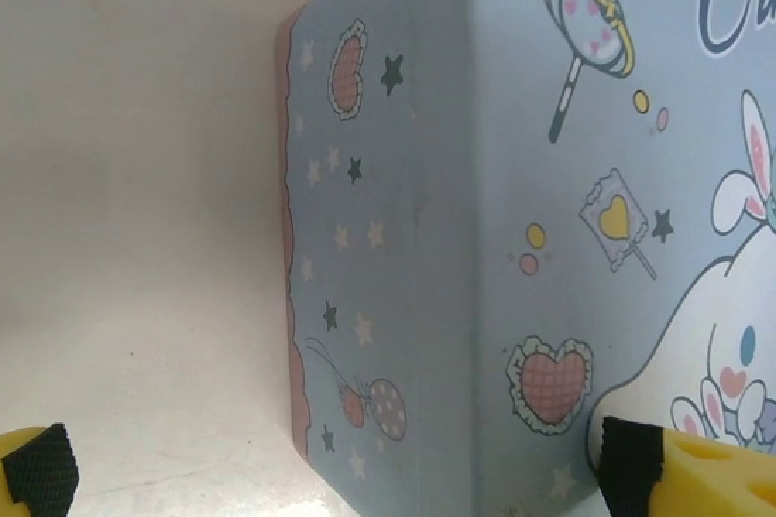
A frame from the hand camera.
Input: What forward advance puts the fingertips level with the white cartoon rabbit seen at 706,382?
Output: 1.6 cm.
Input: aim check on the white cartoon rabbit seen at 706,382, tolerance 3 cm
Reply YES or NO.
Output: NO.
